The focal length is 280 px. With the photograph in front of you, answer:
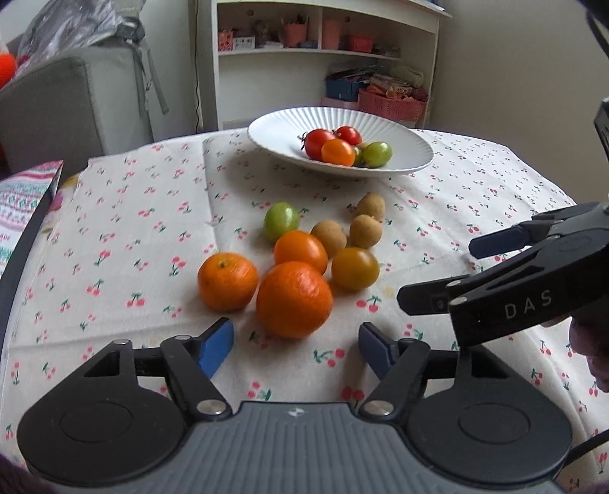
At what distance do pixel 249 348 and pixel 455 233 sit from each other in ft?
0.691

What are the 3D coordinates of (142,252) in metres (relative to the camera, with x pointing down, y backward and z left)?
(-0.007, -0.208, 0.125)

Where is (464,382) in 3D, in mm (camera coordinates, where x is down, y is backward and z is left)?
(34, -64, -47)

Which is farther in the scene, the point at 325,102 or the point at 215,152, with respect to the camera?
the point at 325,102

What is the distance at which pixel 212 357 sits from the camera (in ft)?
0.376

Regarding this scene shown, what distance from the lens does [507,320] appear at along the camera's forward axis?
0.080m

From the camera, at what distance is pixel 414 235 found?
23.1 centimetres

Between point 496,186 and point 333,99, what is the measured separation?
1.151 meters

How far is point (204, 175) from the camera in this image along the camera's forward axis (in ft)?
0.987

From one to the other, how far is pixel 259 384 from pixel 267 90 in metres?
1.366

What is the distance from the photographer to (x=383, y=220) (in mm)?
246

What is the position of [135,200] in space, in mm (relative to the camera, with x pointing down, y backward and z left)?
(-65, -265, 172)

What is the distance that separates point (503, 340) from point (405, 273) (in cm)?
9.1

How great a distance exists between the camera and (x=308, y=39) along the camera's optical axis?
96.4cm

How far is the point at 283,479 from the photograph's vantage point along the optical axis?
4.0 centimetres

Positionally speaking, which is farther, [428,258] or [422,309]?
[428,258]

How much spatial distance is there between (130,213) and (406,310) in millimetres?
259

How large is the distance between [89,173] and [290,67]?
3.907 feet

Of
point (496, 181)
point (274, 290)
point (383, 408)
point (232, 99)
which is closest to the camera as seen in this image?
point (383, 408)

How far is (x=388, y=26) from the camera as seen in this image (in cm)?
102.0

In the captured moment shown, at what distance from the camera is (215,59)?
0.670 m

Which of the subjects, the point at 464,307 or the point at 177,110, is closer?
the point at 464,307

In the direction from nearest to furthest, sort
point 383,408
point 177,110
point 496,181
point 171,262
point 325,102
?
point 383,408 < point 171,262 < point 496,181 < point 177,110 < point 325,102
